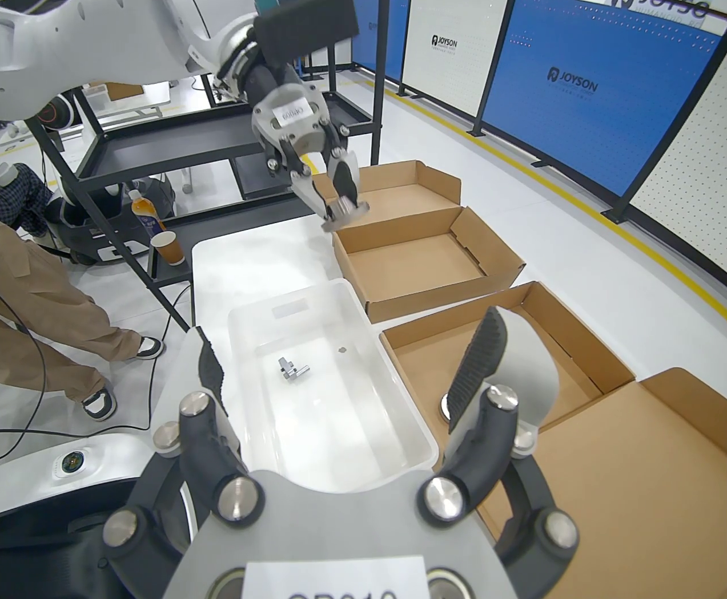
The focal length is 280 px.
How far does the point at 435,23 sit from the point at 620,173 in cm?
212.3

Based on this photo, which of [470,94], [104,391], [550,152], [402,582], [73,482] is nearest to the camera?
[402,582]

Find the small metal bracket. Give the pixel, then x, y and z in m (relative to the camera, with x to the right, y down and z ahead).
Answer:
(291, 369), at (-0.117, 0.113, 0.432)

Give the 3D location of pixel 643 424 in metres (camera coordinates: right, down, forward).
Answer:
(0.353, 0.159, 0.340)

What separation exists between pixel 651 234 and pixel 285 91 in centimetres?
236.1

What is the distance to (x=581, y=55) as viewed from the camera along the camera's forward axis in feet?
5.291

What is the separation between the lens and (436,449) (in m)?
0.310

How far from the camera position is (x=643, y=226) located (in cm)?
168.6

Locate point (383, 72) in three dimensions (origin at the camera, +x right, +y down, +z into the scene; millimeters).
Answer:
(49, -591, 688)

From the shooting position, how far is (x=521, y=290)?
0.519 m

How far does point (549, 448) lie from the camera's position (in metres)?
0.322

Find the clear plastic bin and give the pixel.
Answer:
(306, 306)

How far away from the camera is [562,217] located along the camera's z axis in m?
1.741

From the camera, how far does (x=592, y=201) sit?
1.875m

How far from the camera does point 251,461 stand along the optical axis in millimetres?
345

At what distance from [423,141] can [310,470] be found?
2.694 m

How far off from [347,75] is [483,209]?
3.170 metres

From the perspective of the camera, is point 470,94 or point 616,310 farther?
point 470,94

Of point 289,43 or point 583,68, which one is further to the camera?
point 583,68
